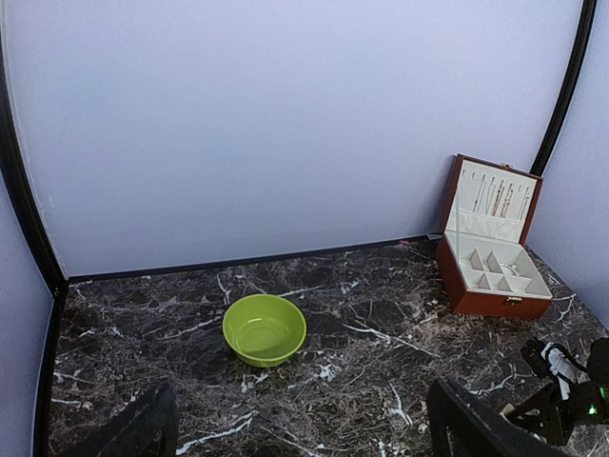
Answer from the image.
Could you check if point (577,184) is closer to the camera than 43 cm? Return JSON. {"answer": false}
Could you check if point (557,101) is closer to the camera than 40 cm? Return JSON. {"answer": false}
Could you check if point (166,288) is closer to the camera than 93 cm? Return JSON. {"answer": true}
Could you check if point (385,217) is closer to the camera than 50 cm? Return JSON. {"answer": false}
